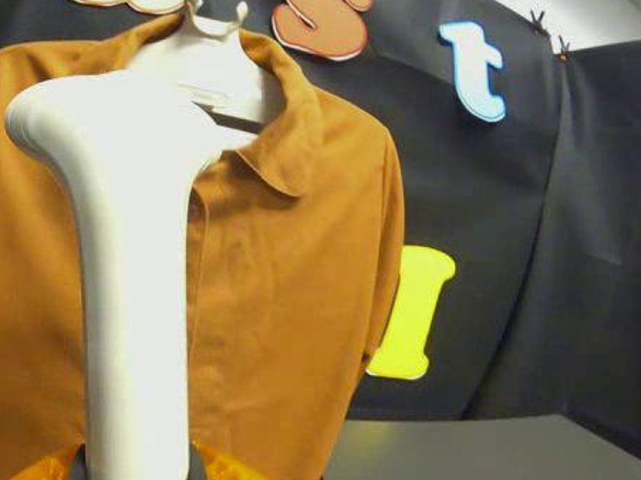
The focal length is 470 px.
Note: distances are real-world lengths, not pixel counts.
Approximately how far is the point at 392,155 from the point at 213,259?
21.8 cm

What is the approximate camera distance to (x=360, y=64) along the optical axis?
91.1cm

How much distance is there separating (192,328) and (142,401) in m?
0.255

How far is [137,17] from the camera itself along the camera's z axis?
2.325ft

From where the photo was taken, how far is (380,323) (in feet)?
1.405

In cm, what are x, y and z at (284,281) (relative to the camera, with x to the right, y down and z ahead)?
(-2.9, 4.0, 38.6)

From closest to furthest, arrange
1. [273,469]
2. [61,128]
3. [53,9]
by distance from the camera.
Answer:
[61,128] → [273,469] → [53,9]

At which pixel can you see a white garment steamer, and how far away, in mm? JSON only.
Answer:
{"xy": [125, 286], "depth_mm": 112}

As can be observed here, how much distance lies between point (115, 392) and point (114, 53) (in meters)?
0.326

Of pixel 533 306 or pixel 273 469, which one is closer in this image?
pixel 273 469

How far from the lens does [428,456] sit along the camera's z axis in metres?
0.495

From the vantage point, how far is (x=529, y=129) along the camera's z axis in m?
1.107

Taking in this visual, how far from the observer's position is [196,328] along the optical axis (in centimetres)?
35.3

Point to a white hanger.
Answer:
(203, 51)

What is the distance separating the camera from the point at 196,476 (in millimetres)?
107

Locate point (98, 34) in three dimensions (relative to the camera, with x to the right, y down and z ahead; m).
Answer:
(-0.356, -0.427, 0.680)

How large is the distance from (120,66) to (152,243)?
0.274m

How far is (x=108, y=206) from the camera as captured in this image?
0.115 meters

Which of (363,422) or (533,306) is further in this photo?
(533,306)
